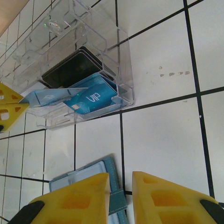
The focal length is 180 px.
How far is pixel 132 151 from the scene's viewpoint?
22.2cm

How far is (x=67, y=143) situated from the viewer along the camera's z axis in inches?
12.38

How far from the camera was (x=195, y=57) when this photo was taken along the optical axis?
0.609 feet

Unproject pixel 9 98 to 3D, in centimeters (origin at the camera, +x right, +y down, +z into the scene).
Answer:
(-9.8, -1.3, 17.9)

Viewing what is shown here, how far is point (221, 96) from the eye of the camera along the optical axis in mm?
164

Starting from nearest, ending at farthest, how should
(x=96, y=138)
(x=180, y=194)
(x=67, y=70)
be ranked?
(x=180, y=194), (x=67, y=70), (x=96, y=138)

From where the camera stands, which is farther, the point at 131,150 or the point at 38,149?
the point at 38,149

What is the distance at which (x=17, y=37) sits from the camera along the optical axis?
570 mm

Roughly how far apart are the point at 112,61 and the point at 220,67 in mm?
113

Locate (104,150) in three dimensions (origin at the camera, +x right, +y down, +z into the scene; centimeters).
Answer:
(-1.0, 5.2, 25.3)

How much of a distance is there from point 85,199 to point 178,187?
37 millimetres

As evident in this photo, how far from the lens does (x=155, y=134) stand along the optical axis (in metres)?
0.204

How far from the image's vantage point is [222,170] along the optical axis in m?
0.155

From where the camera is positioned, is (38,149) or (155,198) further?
(38,149)

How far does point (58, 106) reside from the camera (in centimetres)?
30.0

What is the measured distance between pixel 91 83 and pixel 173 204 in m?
0.171

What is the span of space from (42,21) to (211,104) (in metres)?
0.207
